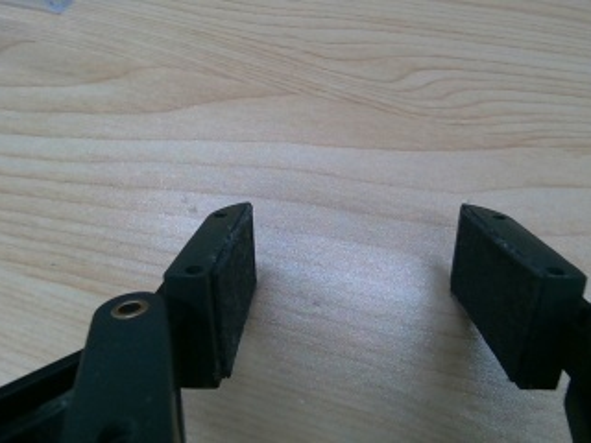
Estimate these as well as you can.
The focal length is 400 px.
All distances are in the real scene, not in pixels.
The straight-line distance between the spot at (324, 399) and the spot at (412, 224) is 5.6 cm.
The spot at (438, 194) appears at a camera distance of 12.4 cm.
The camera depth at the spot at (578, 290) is 6.3 cm.
